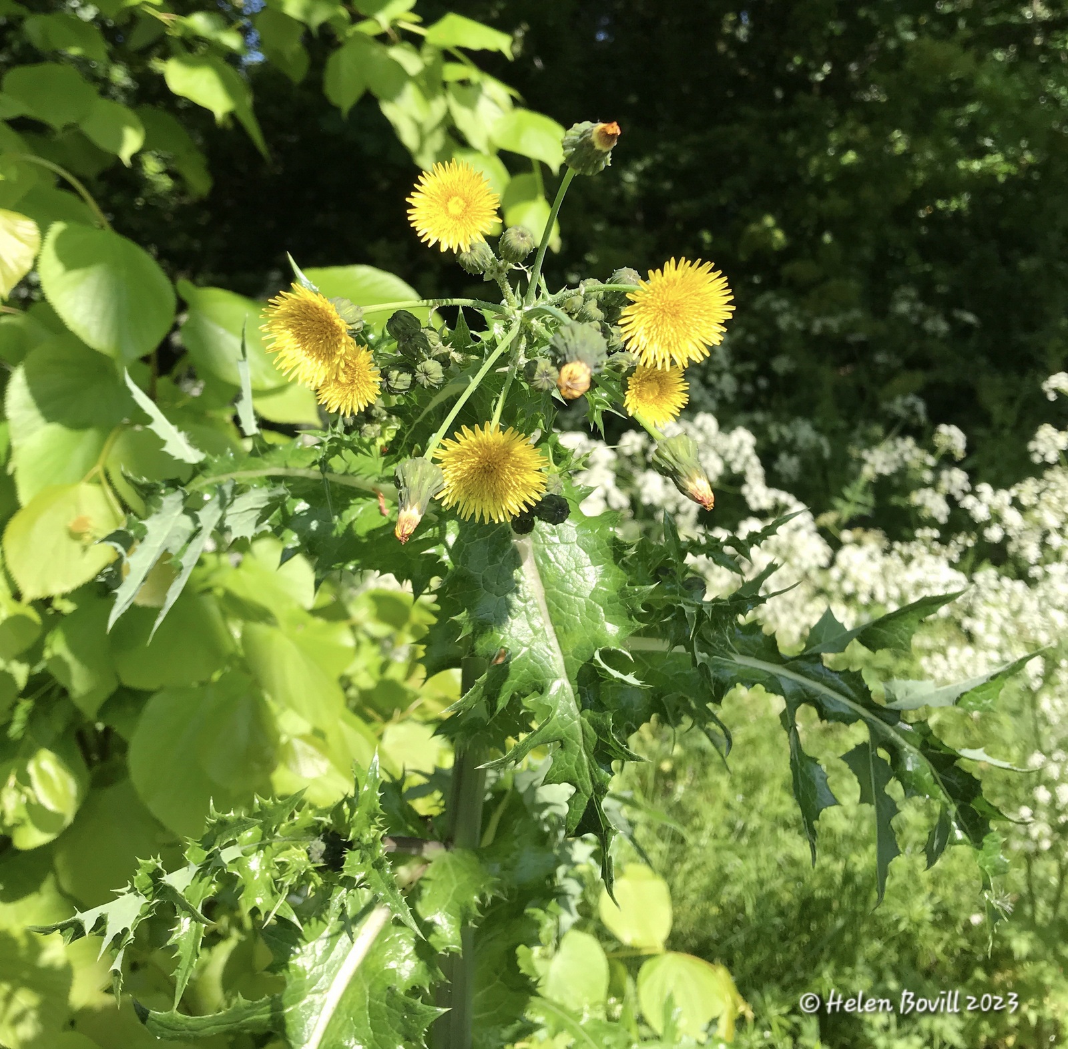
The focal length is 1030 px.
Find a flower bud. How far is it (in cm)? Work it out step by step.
Position in the image: (416, 493)
Edge pixels: (402, 541), (425, 459)
Apparent size = √((425 − 402)² + (541 − 459)²) = 85 px
Physical size ≈ 1.8 cm
Depth = focal length × physical size / apparent size = 1030 × 1.8 / 85 = 21.8 cm
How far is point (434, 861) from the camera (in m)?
0.276
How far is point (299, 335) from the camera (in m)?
0.233
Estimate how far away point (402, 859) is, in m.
0.278
